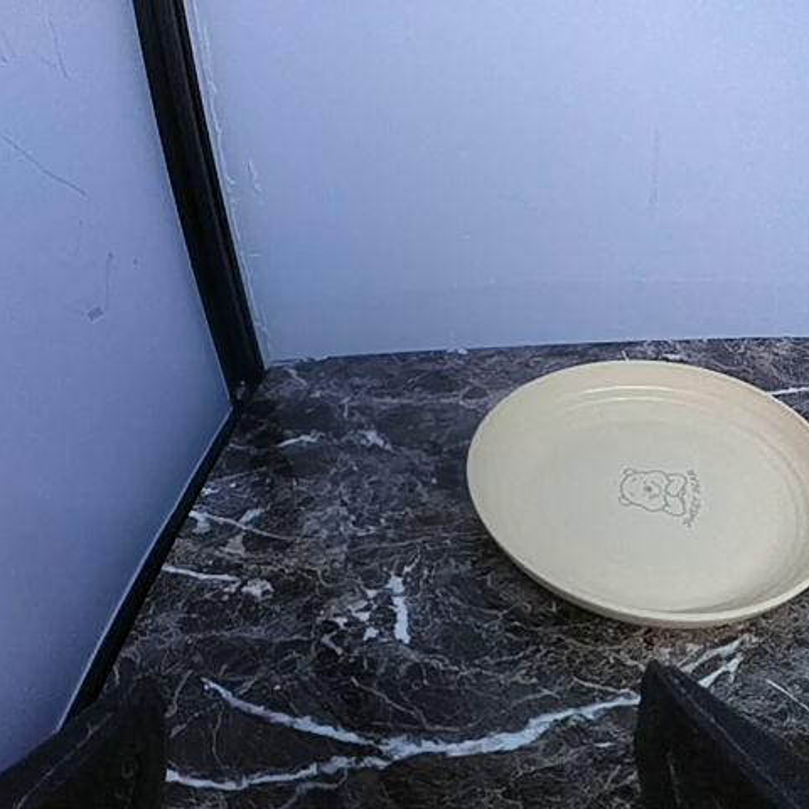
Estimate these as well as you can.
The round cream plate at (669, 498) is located 22.9 cm from the end effector's fingertips.
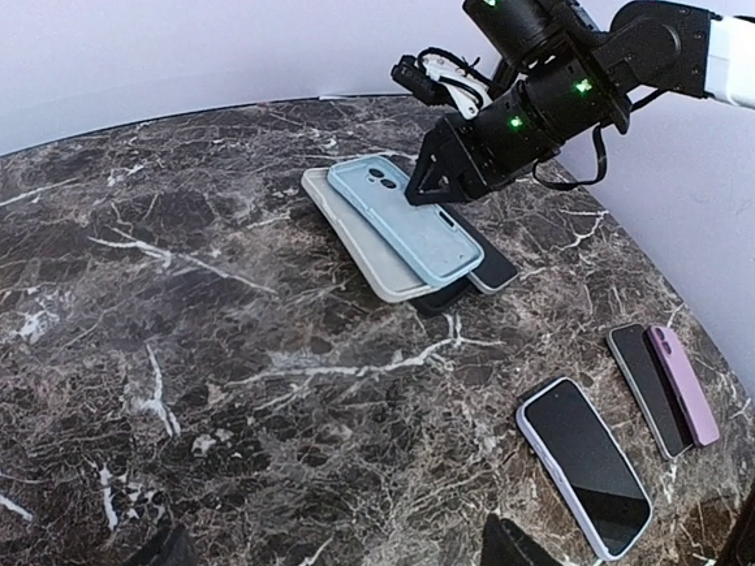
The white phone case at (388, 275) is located 27.2 cm from the end effector's fingertips.
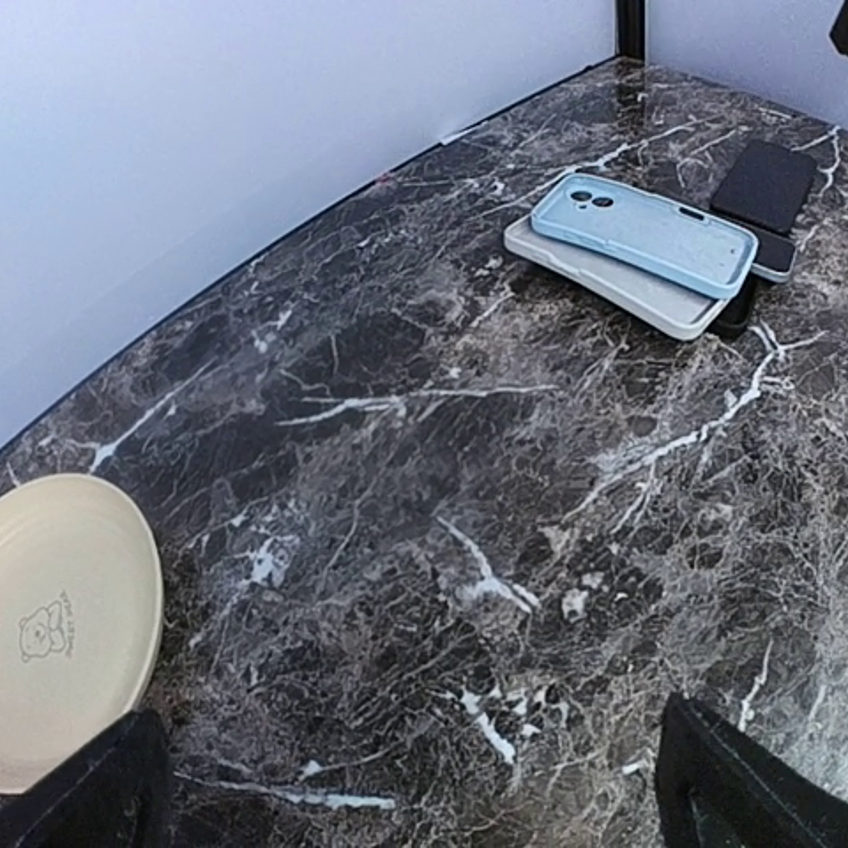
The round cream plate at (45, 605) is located 31.5 cm from the end effector's fingertips.
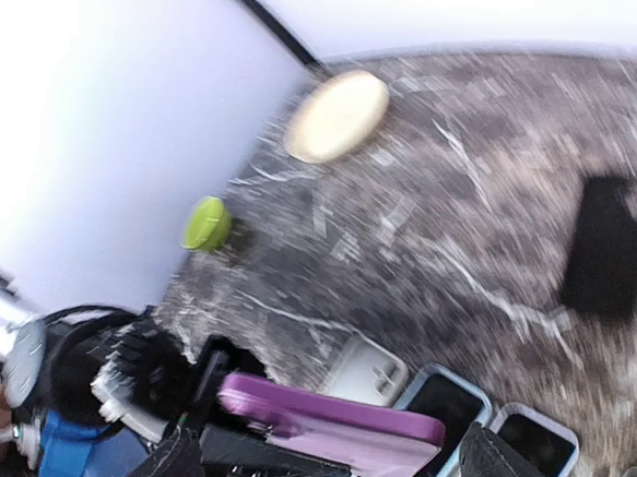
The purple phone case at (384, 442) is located 3.0 cm from the end effector's fingertips.
